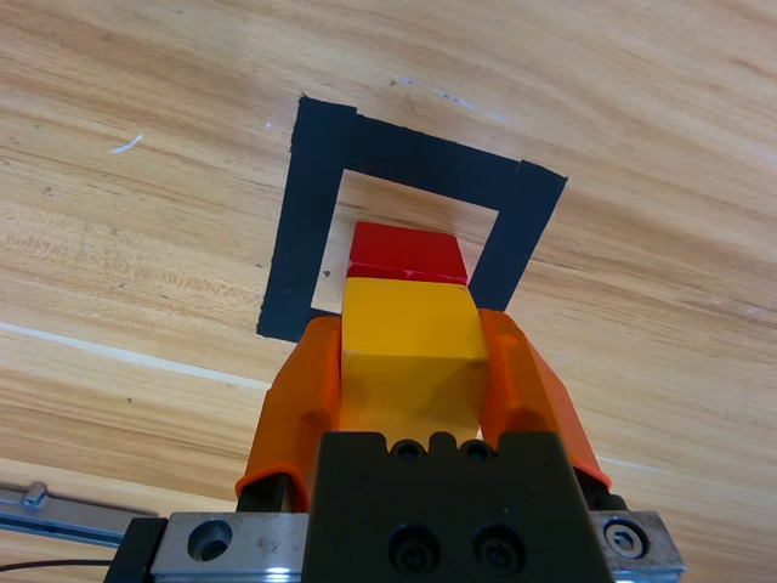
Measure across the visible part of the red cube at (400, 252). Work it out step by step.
Physical span ≈ 3.9 cm
Edge pixels: (351, 249), (461, 257)
Apparent span = √((461 − 351)² + (257 − 249)²) = 110 px
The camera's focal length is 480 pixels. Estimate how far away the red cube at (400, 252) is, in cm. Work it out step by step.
Depth = focal length × physical span / apparent span = 480 × 3.9 / 110 = 17.0 cm
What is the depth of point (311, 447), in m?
0.095
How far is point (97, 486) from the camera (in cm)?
26.5
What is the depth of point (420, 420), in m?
0.132
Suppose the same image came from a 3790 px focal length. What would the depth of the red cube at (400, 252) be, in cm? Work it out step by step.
Depth = focal length × physical span / apparent span = 3790 × 3.9 / 110 = 134.4 cm
